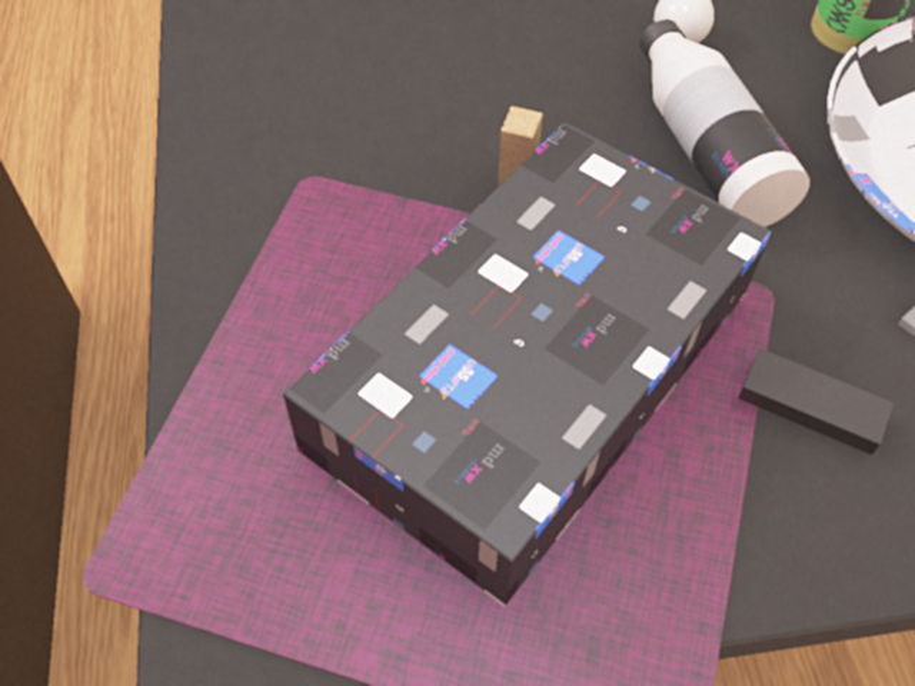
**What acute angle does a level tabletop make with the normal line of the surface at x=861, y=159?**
About 63 degrees

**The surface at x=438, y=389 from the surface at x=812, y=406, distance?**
About 21.4 centimeters

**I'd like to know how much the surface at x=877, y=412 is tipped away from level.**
About 0 degrees

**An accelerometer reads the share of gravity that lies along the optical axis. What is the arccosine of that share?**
About 34 degrees

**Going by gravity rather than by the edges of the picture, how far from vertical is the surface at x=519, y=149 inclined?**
About 0 degrees

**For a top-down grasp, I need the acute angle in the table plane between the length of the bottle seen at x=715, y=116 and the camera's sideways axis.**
About 72 degrees

